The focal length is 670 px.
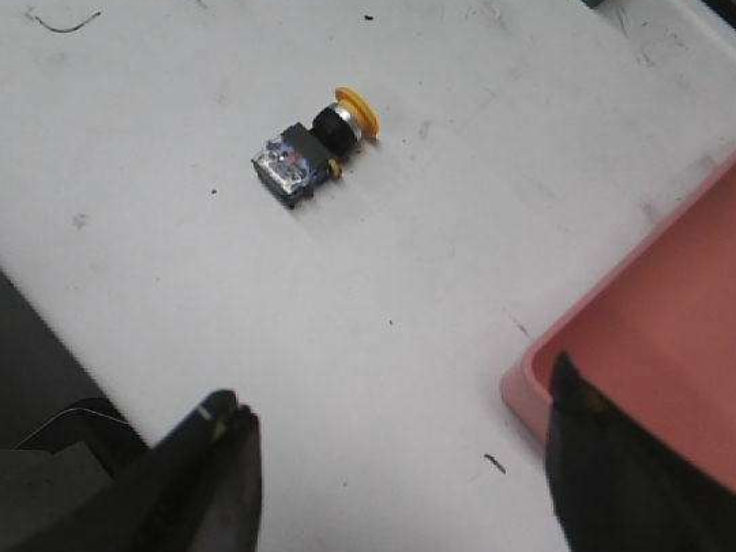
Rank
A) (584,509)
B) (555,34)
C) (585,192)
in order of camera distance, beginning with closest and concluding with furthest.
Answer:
(584,509)
(585,192)
(555,34)

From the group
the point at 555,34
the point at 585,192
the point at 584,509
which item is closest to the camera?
the point at 584,509

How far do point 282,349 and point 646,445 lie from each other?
0.325 meters

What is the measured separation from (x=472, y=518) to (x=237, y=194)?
23.8cm

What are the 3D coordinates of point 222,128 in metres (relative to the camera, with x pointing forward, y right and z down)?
(0.434, -0.094, -0.095)

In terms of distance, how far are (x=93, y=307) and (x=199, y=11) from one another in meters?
0.209

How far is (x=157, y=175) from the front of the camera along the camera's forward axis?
16.66 inches

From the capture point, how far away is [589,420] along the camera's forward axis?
0.309 ft

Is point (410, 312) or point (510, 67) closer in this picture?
point (410, 312)

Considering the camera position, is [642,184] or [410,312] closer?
[410,312]

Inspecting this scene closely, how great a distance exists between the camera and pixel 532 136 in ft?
1.454

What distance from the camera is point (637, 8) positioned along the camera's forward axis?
1.541ft

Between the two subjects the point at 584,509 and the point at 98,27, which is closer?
the point at 584,509

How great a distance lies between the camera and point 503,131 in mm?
443

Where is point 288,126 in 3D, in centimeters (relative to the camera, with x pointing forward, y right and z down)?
(43.7, -5.2, -9.8)

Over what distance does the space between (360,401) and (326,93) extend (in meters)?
0.202

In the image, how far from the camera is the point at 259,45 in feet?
1.476

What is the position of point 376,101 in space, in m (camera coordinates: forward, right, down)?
(0.445, 0.006, -0.117)

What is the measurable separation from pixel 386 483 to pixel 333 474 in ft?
0.100

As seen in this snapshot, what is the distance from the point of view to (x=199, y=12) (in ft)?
1.487

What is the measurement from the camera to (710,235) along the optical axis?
0.426 meters

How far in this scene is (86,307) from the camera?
401 millimetres

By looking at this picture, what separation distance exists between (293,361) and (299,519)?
86mm
